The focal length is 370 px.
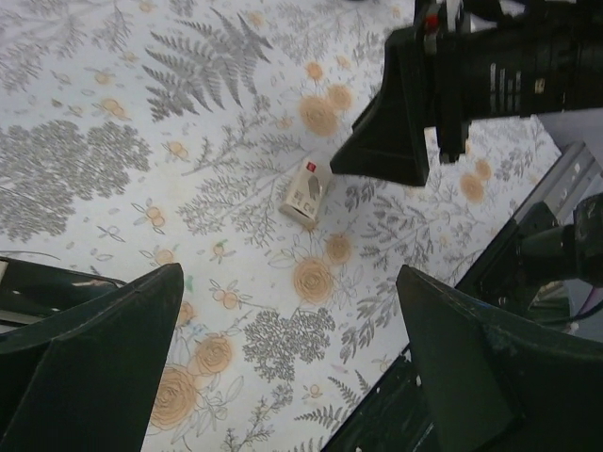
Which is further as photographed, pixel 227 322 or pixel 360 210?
pixel 360 210

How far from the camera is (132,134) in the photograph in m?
0.30

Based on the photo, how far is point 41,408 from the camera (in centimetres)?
6.7

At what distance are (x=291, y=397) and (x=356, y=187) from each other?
0.680ft

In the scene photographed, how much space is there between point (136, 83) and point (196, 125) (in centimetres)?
5.9

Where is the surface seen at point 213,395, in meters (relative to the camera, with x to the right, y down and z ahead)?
(-0.059, 0.122, 0.270)

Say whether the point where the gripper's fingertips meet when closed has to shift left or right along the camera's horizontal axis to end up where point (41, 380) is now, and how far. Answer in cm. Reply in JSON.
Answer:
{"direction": "left", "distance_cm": 4.5}

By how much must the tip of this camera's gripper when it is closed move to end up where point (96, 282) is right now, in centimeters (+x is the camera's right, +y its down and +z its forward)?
(-10.9, 1.1, 5.6)

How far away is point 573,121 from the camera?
59.1cm

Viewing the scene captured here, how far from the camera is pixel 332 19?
1.417ft

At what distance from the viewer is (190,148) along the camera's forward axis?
31.4 cm

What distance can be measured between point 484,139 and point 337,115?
0.23 m

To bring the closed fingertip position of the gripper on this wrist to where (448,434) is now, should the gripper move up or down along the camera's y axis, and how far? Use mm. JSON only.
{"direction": "down", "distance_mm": 40}

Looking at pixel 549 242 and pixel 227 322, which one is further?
pixel 549 242

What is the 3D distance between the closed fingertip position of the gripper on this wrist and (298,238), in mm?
186

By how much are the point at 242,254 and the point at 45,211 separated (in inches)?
5.71

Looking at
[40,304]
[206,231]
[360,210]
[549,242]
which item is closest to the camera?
[40,304]

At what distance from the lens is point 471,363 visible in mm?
89

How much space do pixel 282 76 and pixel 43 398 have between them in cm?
36.4

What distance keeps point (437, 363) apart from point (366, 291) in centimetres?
24.3

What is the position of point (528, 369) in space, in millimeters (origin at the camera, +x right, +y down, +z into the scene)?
(44, 26, 68)

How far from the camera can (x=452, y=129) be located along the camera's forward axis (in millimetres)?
233

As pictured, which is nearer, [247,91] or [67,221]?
[67,221]

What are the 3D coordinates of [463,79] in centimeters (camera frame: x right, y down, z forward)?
(10.2, -9.1, 22.2)

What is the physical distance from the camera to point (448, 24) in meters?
0.21

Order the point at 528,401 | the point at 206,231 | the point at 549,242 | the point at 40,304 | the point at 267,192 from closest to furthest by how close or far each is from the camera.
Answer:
the point at 528,401, the point at 40,304, the point at 206,231, the point at 267,192, the point at 549,242

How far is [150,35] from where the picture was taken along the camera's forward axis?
32.6cm
